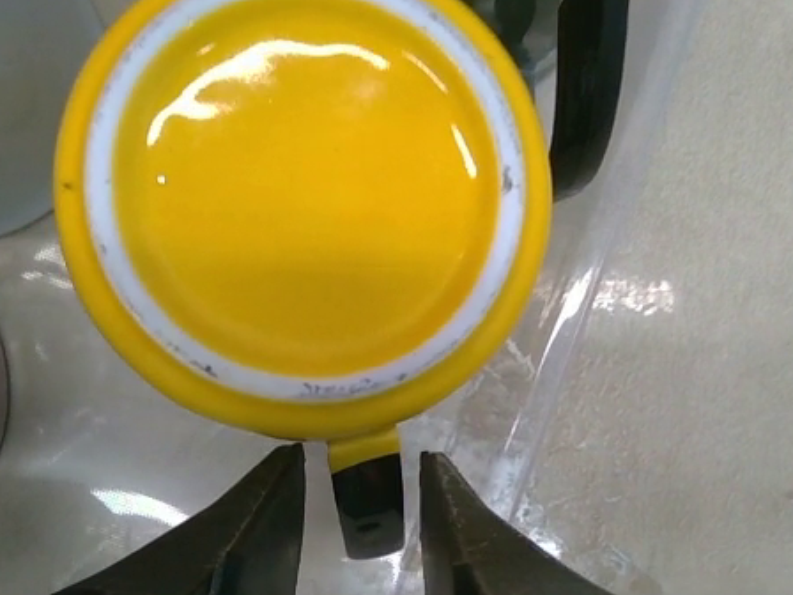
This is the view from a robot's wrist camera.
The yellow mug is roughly 7.9 cm across.
